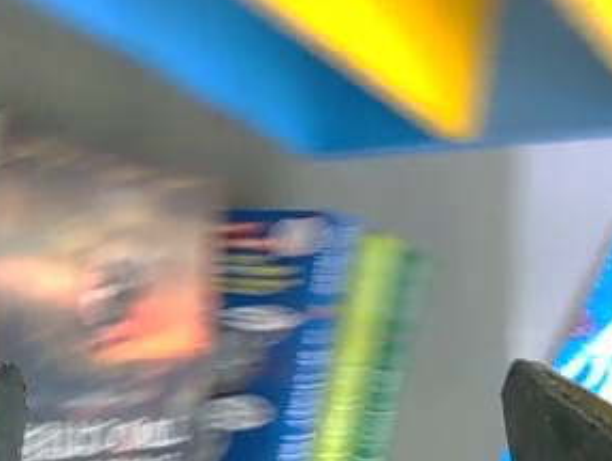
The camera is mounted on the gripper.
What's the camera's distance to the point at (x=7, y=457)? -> 13.6 cm
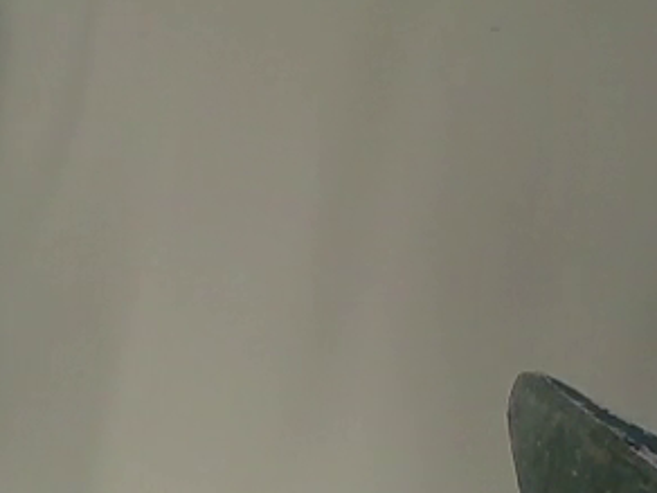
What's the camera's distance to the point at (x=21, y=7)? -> 55.1 cm
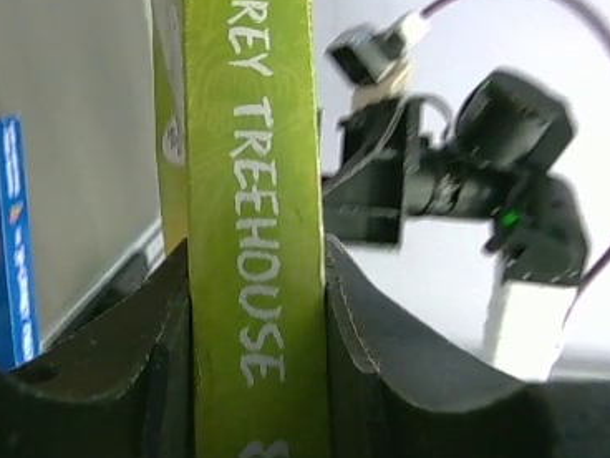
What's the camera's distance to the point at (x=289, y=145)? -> 11.2 cm
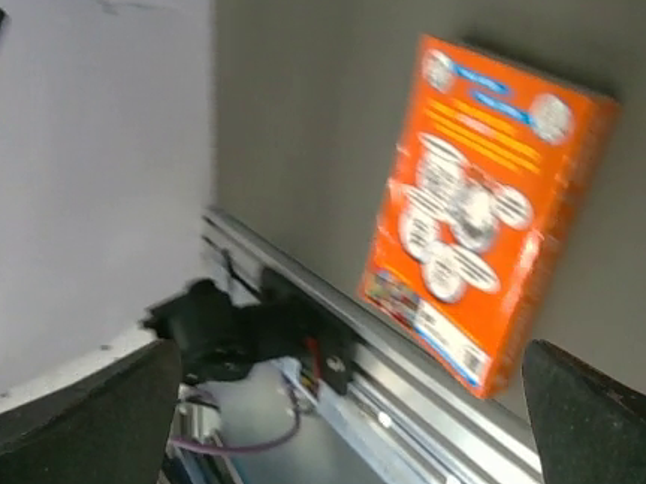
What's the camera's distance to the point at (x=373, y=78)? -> 46.7 cm
